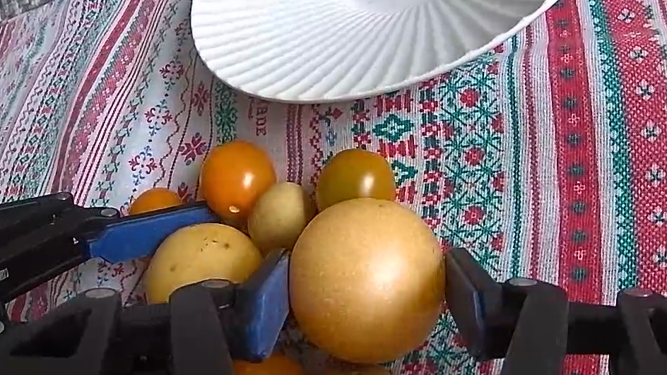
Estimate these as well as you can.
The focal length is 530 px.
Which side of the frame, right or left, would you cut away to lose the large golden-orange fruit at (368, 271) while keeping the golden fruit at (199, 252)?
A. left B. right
B.
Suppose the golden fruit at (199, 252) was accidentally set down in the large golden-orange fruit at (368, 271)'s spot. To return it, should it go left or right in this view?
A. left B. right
A.
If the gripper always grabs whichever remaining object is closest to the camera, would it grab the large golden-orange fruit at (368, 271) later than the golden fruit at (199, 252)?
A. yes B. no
B.
